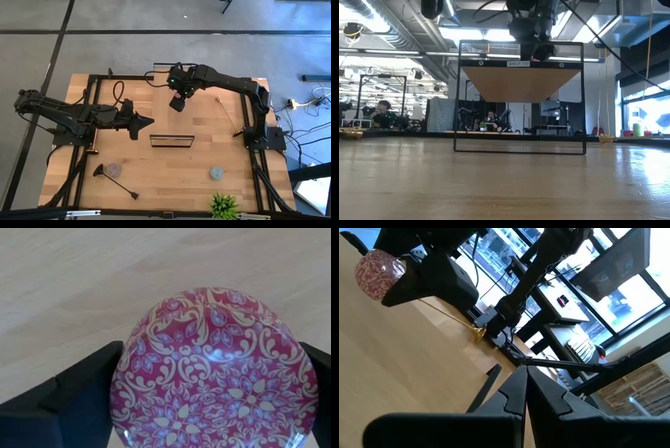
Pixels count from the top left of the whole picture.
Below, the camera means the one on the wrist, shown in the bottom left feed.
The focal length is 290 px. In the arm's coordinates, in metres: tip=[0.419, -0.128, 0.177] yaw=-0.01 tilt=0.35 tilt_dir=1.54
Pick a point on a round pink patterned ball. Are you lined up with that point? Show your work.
Round pink patterned ball: at (212, 378)
Where the gripper would land: (212, 354)
Error right in the picture ≈ -0.003 m
Error up in the picture ≈ -0.001 m
Picture right, in the arm's axes = (cos(yaw), sin(yaw)) = (cos(-0.01), sin(-0.01)) = (1.000, -0.010)
Picture up, in the arm's axes = (-sin(yaw), cos(yaw)) = (0.010, 1.000)
Move = error right × picture right + error up × picture up = -0.003 × (1.000, -0.010) + (-0.001) × (0.010, 1.000) = (-0.003, -0.001) m
New position = tip + move = (0.419, -0.128) + (-0.003, -0.001) = (0.416, -0.129) m
Distance to move = √((-0.003)² + (-0.001)²) = 0.003 m
Lined up (within 0.02 m)? 0.003 < 0.02, so yes
